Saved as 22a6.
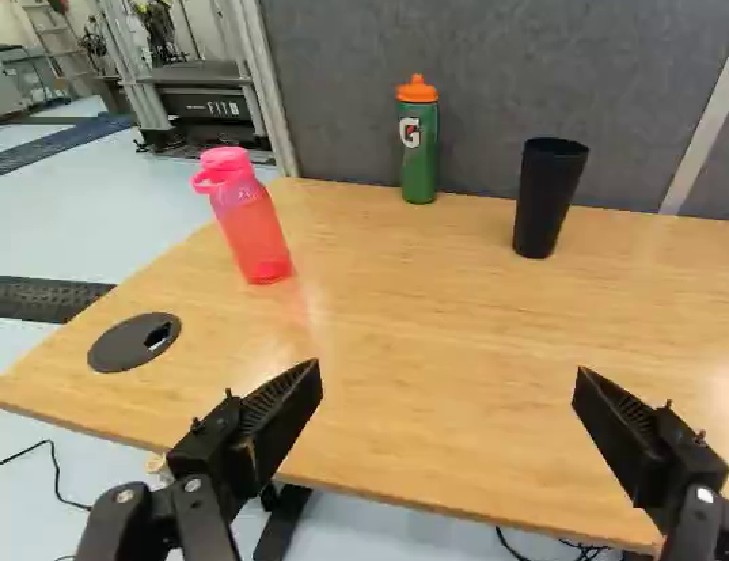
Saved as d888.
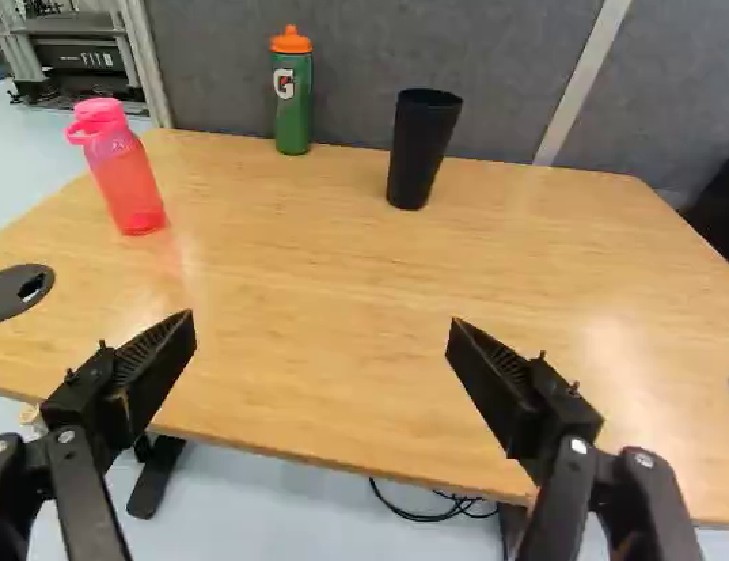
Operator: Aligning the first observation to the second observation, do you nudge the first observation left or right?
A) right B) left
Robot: B)
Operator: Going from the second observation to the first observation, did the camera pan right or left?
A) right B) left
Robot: B)
